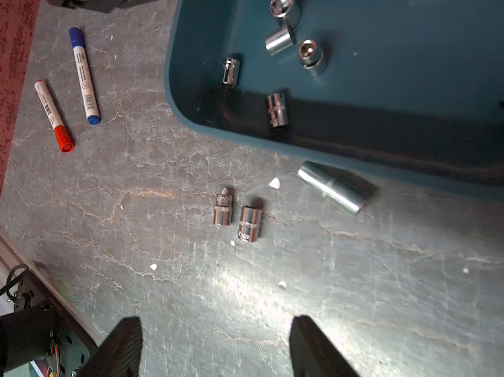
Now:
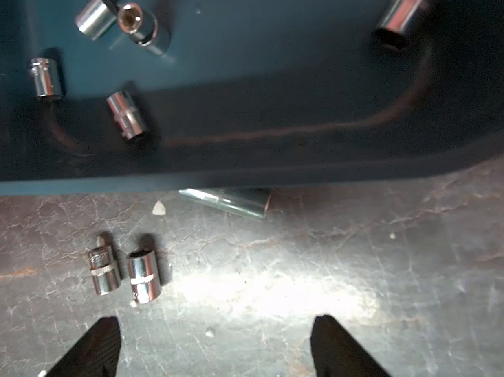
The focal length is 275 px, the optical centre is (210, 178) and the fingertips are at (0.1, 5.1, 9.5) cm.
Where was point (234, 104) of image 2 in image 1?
[360, 125]
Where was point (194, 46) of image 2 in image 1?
[343, 77]
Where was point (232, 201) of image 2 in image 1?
[335, 193]
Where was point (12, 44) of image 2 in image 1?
[217, 45]
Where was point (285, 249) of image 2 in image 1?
[365, 247]
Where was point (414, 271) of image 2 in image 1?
[478, 306]
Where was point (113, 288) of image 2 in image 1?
[224, 224]
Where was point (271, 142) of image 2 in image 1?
[382, 160]
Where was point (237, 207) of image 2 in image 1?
[337, 199]
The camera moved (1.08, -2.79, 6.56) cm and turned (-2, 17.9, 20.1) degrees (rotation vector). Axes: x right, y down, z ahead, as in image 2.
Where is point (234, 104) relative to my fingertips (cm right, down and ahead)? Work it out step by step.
In image 1: (360, 125)
Lens distortion: small
Without the rotation = (360, 125) rotated by (2, -17.9, -20.1) degrees = (239, 91)
Parallax in y = 91 - 104 = -13 px
Pixels from centre = 91 - 178 = -87 px
Depth = (focal length · move down - pixels from centre · move ahead) / parallax = (275 · (-2.79) - (-87) · 6.56) / (-13) = (-767.25 - (-570.72)) / (-13) = -196.53 / (-13) = 15.1 cm
Right of the camera ≈ 1.3 cm
Down from the camera ≈ -3.8 cm
From the fingertips = (right, down, depth) - fingertips = (1.3, -3.8, 15.1) - (0.1, 5.1, 9.5) = (1.2, -8.9, 5.6) cm
Between the fingers? no
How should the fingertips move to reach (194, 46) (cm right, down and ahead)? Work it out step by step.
In image 1: (343, 77)
Lens distortion: small, but non-square pixels can throw off triangulation
Depth by eye ≈ 15.0 cm
Right of the camera ≈ -0.8 cm
Down from the camera ≈ -6.7 cm
From the fingertips = (right, down, depth) - fingertips = (-0.8, -6.7, 15.0) - (0.1, 5.1, 9.5) = (-0.9, -11.8, 5.5) cm
Between the fingers? no
